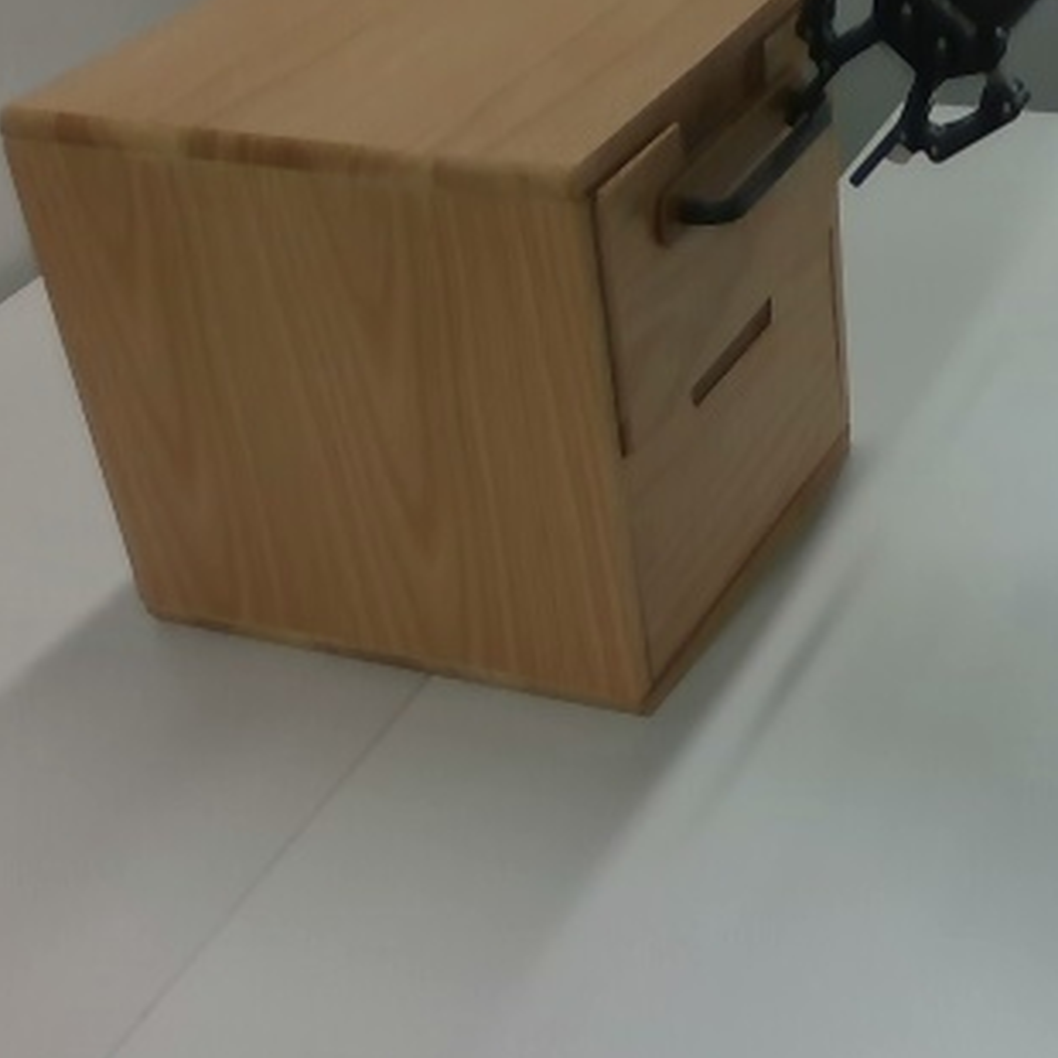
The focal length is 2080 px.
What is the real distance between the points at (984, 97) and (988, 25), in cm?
5.0
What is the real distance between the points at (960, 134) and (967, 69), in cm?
3.6
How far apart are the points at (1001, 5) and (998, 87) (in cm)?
5.7
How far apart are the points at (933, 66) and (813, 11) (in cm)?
7.2
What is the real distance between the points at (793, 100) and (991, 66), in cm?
11.7
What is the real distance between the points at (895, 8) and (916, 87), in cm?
4.3
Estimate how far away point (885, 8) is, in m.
1.11
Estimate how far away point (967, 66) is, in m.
1.11
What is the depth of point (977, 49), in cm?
110.3
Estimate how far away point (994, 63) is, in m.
1.11
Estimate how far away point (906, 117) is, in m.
1.14
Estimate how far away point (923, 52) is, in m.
1.11
